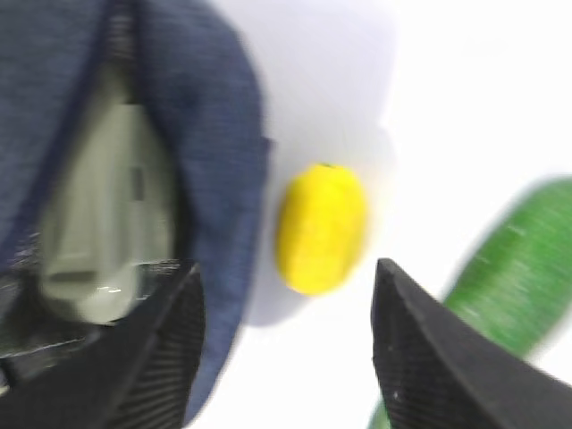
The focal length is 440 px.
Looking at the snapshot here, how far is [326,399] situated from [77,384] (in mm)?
211

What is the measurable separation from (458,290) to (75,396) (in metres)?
0.183

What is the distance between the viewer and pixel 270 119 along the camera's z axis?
0.295m

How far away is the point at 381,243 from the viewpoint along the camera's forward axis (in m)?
0.239

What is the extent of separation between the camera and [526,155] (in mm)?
200

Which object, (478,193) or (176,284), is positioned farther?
(478,193)

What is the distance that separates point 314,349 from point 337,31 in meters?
0.193

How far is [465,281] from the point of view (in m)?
0.206

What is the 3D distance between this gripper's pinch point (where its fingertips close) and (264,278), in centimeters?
17.1

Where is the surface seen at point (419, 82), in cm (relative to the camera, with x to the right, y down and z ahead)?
(7.2, -6.3, 24.0)

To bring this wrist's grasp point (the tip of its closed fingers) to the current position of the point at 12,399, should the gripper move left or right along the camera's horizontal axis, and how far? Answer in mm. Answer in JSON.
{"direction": "left", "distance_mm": 38}

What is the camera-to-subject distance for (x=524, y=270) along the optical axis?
0.624ft

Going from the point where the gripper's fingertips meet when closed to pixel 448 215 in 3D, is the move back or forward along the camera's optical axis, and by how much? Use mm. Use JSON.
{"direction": "forward", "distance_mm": 98}

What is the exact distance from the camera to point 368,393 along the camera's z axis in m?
0.235

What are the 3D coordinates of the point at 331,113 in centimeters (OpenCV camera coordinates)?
(2.6, -5.2, 26.9)

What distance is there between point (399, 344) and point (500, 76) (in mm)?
167

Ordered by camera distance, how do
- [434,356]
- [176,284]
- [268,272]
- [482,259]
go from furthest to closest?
[268,272] → [482,259] → [176,284] → [434,356]

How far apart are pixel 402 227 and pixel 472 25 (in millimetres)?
108

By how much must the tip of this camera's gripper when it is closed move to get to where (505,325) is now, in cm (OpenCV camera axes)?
(9.6, 3.0, 7.1)

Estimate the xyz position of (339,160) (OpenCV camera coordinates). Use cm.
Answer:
(3.1, -2.3, 26.2)

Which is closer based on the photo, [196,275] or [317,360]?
[196,275]

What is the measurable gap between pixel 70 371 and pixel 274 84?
0.252m

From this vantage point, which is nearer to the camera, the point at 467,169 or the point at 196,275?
the point at 196,275

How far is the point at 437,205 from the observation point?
0.731 feet

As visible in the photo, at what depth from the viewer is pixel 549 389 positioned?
0.064m

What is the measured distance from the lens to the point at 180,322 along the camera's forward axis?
0.315 ft

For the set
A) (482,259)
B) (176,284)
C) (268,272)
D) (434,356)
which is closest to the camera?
(434,356)
